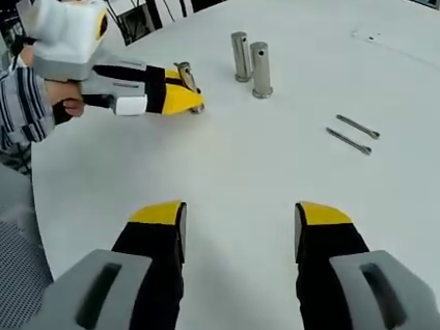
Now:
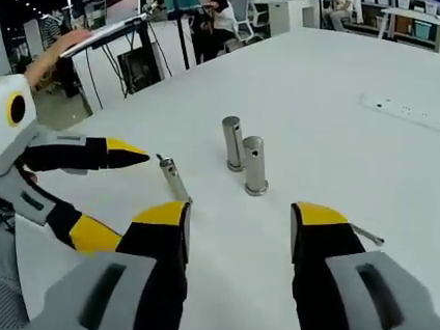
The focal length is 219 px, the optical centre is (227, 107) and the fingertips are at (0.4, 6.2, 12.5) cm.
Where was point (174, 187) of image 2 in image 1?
[189, 84]
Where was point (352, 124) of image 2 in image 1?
[348, 50]
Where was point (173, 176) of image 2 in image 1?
[188, 75]
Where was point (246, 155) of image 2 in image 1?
[252, 64]
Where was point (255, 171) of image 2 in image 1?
[261, 71]
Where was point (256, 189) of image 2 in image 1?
[262, 91]
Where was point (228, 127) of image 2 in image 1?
[236, 39]
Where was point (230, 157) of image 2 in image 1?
[238, 70]
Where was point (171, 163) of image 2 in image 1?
[187, 65]
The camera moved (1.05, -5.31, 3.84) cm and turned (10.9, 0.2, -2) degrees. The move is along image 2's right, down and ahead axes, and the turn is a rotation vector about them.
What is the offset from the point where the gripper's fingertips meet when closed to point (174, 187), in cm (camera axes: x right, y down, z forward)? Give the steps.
In image 1: (189, 84)
Lens distortion: too large to triangulate
Estimated depth ≈ 19.7 cm
Right of the camera ≈ -5.1 cm
Down from the camera ≈ 7.7 cm
From the fingertips = (right, down, depth) - fingertips = (-5.1, 7.7, 19.7) - (0.4, 6.2, 12.5) = (-5.5, 1.5, 7.2) cm
Would closing now pinch that exact spot? no
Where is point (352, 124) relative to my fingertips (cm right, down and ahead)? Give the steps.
In image 1: (348, 50)
Lens distortion: too large to triangulate
Estimated depth ≈ 29.6 cm
Right of the camera ≈ 19.0 cm
Down from the camera ≈ 2.5 cm
From the fingertips = (right, down, depth) - fingertips = (19.0, 2.5, 29.6) - (0.4, 6.2, 12.5) = (18.6, -3.7, 17.1) cm
Would closing now pinch that exact spot? no
